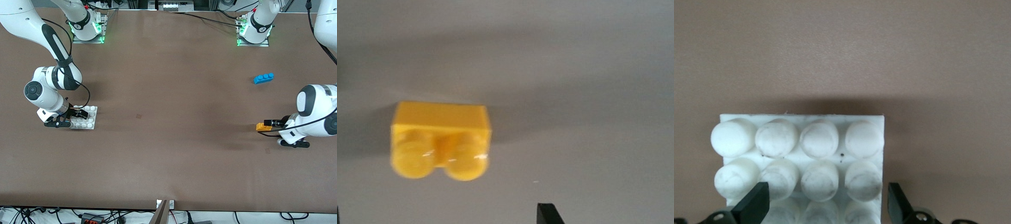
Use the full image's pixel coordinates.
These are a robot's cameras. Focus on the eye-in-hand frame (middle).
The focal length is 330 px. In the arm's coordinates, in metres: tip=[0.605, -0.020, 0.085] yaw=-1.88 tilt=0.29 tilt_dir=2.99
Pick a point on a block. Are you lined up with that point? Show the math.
Block: pixel (440, 139)
Spot straight below the gripper: (440, 154)
Error right in the image: about 0.000 m
Error up in the image: about 0.006 m
Image right, in the arm's axes = (cos(yaw), sin(yaw)) = (cos(-1.88), sin(-1.88)) = (-0.304, -0.953)
Image up, in the arm's axes = (-sin(yaw), cos(yaw)) = (0.953, -0.304)
Move = error right * image right + error up * image up = 0.000 * (-0.304, -0.953) + 0.006 * (0.953, -0.304) = (0.006, -0.002) m
Goal = tip + move = (0.605, -0.020) + (0.006, -0.002) = (0.611, -0.022) m
Distance to move = sqrt(0.006^2 + (-0.002)^2) = 0.006 m
Lined up (within 0.02 m)? 0.006 < 0.02, so yes
